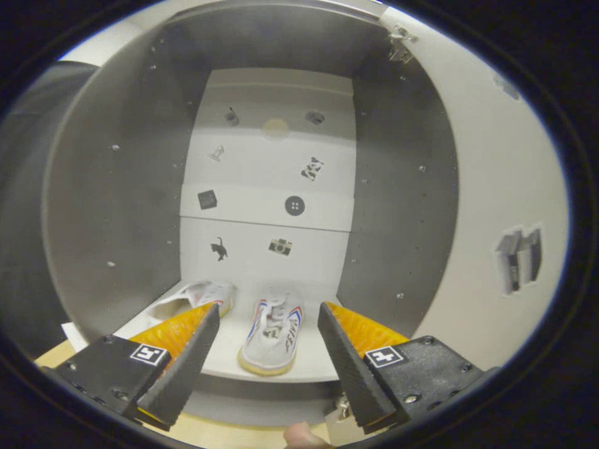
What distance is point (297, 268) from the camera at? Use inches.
15.5 inches
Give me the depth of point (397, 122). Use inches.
8.9 inches
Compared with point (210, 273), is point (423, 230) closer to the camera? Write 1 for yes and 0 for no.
1
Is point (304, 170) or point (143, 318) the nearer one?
point (143, 318)
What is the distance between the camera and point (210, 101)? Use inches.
13.6 inches
